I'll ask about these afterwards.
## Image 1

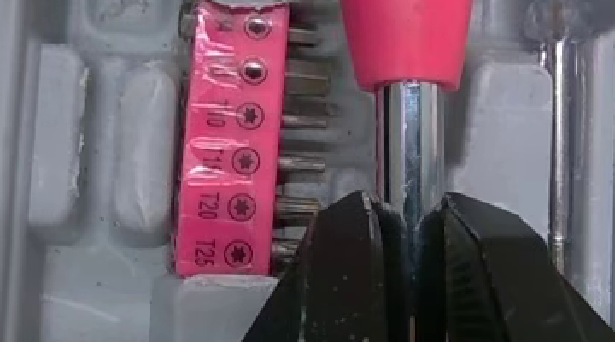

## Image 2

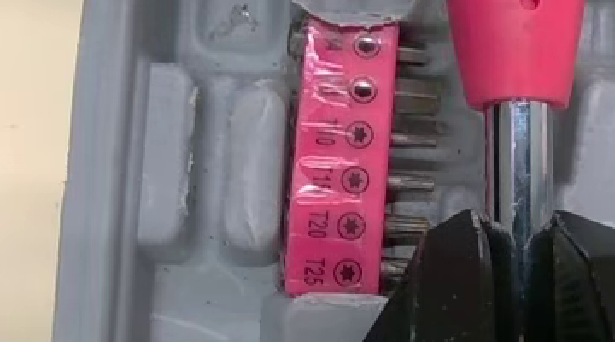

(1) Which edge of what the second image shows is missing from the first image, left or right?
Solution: left
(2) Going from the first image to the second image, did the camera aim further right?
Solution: no
